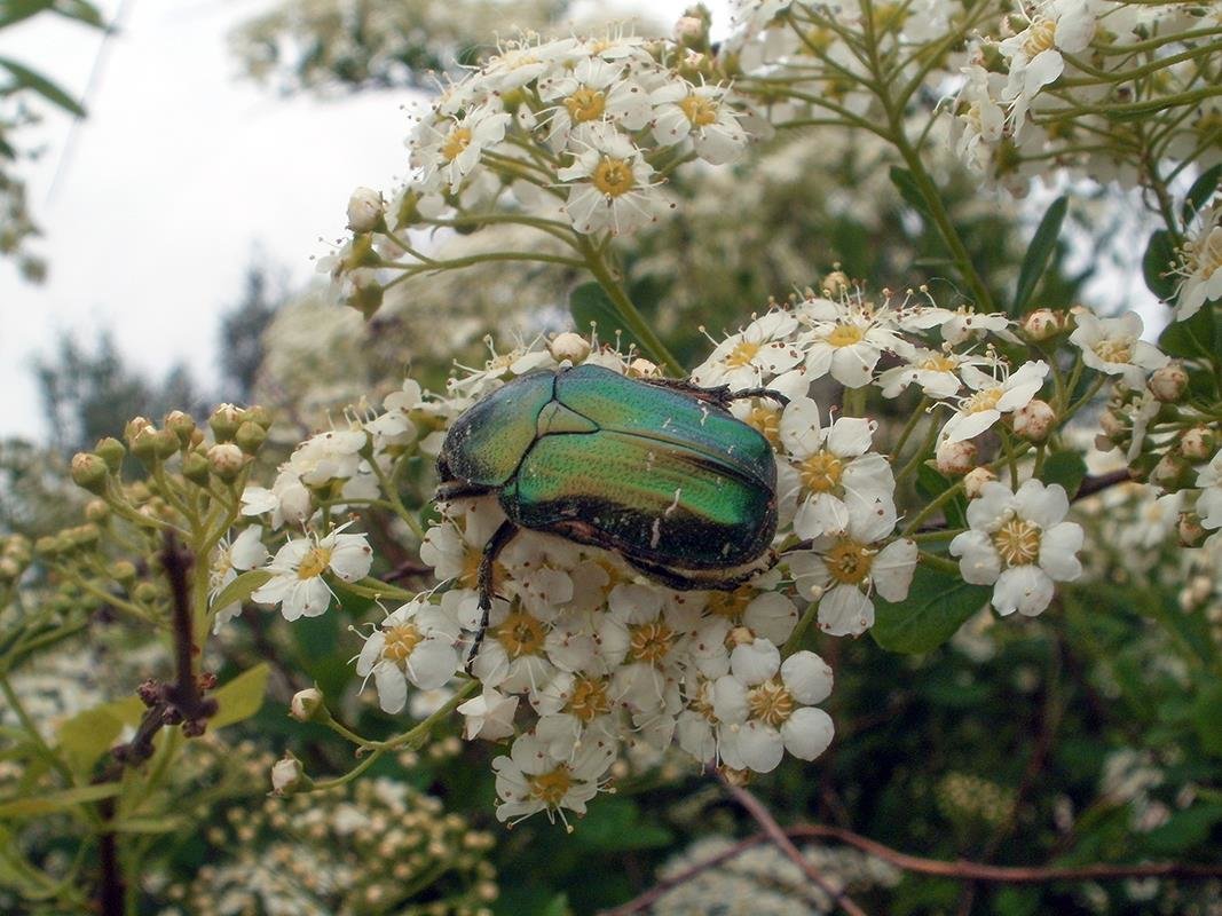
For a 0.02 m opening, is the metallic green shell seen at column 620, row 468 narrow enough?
Yes
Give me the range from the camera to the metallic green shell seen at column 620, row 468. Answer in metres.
0.09 m
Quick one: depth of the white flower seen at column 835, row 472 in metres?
0.09 m
